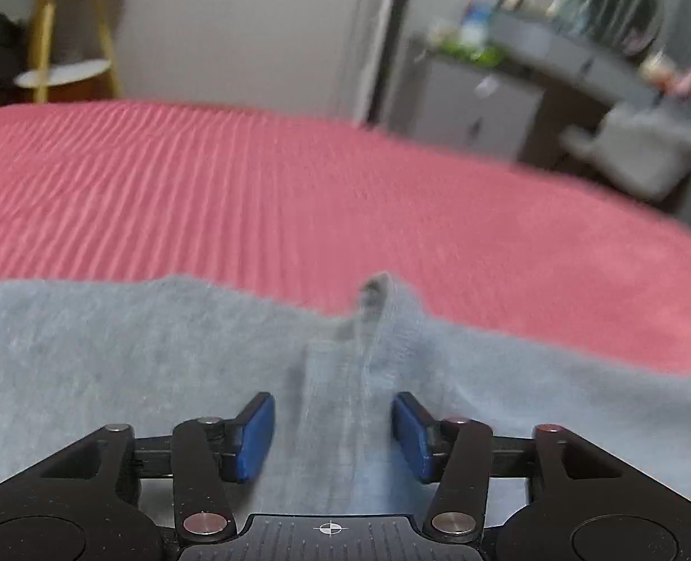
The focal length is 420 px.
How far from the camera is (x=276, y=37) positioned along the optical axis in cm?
155.8

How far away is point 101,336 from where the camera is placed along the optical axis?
164 millimetres

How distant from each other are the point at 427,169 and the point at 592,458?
0.391 meters

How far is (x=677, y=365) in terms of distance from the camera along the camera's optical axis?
11.76 inches

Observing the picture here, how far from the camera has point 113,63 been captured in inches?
56.80

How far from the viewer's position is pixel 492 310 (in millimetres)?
281

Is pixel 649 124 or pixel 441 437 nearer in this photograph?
pixel 441 437

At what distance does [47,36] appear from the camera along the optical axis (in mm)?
1059

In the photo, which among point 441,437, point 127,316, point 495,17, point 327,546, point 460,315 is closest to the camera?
point 327,546

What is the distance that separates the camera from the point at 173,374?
0.529 ft

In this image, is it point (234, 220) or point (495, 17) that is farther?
point (495, 17)

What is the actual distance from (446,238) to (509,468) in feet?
0.859

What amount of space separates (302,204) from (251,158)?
3.32 inches

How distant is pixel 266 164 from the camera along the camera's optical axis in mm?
369

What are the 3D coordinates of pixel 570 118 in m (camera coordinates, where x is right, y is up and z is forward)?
(0.922, 0.677, 1.445)

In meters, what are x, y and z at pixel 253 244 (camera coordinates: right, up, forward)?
(-0.063, 0.026, 0.285)

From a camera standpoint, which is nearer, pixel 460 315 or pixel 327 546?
pixel 327 546

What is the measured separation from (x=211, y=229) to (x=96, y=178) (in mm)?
129

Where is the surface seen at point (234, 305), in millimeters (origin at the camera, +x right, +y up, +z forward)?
(-53, -11, 194)

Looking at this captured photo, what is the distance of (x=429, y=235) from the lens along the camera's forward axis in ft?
1.103

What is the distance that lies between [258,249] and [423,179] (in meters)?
0.209

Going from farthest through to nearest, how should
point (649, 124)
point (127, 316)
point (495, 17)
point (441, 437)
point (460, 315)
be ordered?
point (495, 17) > point (649, 124) > point (460, 315) > point (127, 316) > point (441, 437)

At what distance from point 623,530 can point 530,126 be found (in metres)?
1.718
